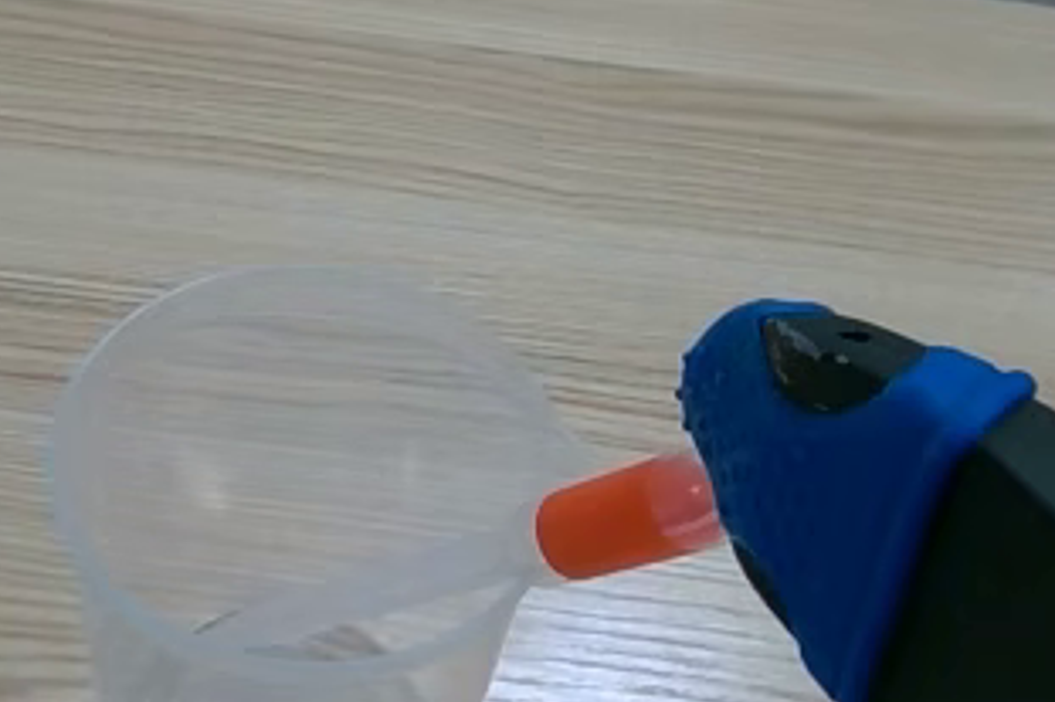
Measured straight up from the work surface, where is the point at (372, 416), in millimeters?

72 mm.

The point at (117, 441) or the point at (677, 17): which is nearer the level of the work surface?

The point at (677, 17).

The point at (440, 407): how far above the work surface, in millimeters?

80 mm.

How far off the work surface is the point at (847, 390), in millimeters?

179 mm.

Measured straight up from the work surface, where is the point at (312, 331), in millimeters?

87 mm.

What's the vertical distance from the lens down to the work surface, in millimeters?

249 mm.

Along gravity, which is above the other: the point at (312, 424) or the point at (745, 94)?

The point at (312, 424).

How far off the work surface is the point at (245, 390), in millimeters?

77 mm.

